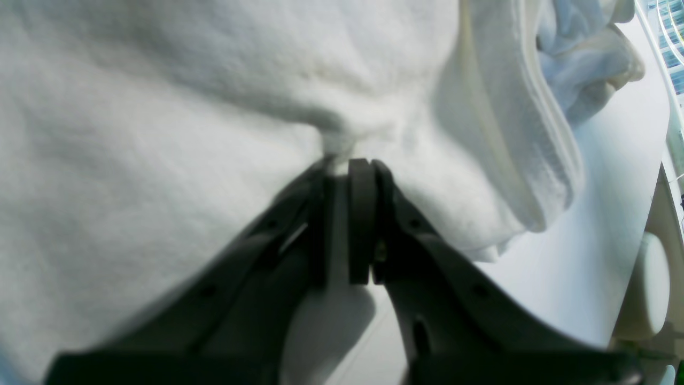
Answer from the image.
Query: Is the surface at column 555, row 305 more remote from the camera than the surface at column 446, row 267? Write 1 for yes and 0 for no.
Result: 1
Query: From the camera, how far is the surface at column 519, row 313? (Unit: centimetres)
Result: 6 centimeters
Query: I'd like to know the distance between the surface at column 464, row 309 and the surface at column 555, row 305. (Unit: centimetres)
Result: 20 centimeters
